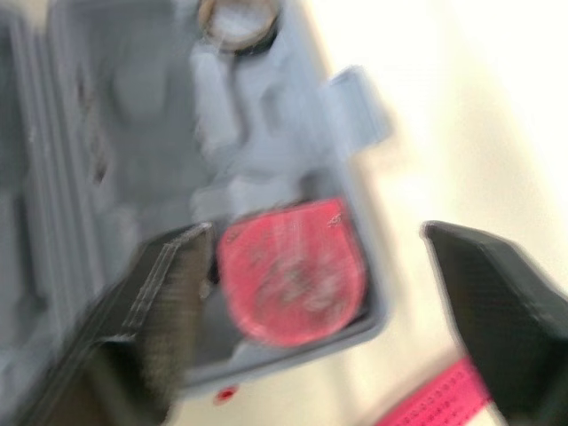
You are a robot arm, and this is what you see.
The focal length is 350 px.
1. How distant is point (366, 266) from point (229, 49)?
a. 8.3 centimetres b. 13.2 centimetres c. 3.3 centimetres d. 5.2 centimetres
b
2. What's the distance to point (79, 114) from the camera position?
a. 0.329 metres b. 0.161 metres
b
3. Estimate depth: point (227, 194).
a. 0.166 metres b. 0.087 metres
a
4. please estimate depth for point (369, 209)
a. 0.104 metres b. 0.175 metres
b
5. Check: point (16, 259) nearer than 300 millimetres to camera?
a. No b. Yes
b
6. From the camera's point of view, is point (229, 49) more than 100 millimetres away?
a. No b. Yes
b
